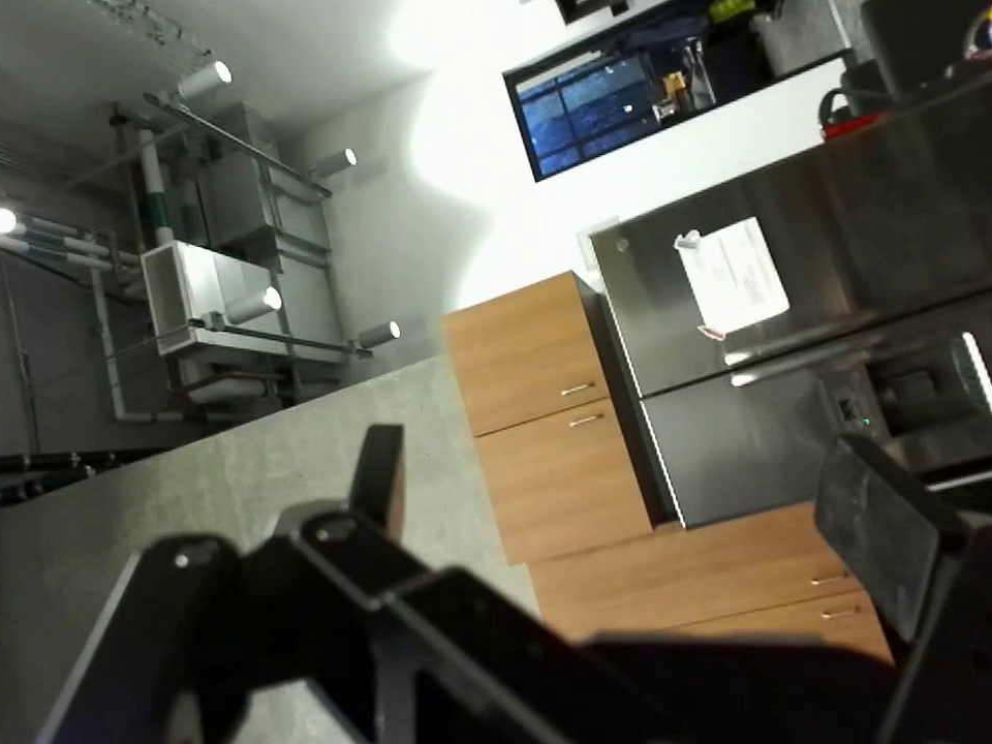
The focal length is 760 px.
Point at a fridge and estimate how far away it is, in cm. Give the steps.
Position in the image: (879, 292)
Edge pixels: (862, 131), (961, 462)
Size in the image = sqrt((961 - 862)^2 + (462 - 131)^2) = 345 px
Real size: about 78.6 cm
Depth = focal length * real size / size in the image = 760 * 78.6 / 345 = 173.1 cm
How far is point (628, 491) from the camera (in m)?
2.110
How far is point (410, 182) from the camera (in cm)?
486.6
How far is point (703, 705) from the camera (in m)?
0.083
